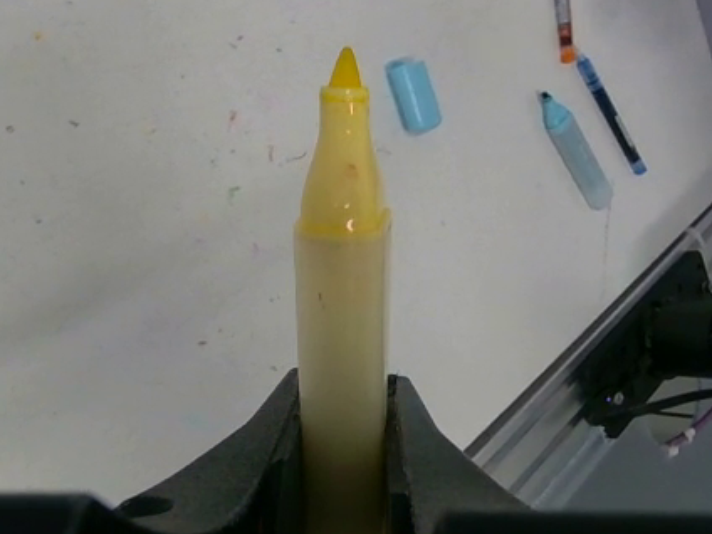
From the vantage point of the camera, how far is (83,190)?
0.30 meters

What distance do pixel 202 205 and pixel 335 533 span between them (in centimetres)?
24.4

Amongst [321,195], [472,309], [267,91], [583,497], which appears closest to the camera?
[321,195]

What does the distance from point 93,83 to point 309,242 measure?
9.82 inches

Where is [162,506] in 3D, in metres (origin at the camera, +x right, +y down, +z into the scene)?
(-0.022, 0.027, 0.072)

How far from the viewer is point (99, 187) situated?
12.06 inches

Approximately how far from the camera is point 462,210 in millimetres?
436

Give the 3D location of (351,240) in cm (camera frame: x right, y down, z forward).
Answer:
(-0.1, -0.4, 9.8)

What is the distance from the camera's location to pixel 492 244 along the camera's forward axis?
450mm

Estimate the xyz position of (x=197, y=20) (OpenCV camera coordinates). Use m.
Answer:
(-0.079, -0.123, 0.338)

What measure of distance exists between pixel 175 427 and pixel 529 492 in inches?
10.53

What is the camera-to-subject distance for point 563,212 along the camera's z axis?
0.49m

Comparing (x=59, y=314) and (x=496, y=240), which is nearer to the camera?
(x=59, y=314)

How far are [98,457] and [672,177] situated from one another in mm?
524

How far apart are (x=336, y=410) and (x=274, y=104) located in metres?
0.28

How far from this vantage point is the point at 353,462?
4.33 inches

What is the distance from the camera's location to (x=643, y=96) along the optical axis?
0.57 m

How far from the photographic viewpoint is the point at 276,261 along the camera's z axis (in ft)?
1.17

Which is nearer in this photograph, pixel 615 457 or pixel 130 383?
pixel 130 383

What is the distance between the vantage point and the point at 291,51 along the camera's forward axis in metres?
0.37

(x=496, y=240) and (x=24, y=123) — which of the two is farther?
(x=496, y=240)

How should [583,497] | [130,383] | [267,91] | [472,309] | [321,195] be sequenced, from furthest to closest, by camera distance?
[583,497]
[472,309]
[267,91]
[130,383]
[321,195]

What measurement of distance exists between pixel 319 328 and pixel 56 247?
9.03 inches
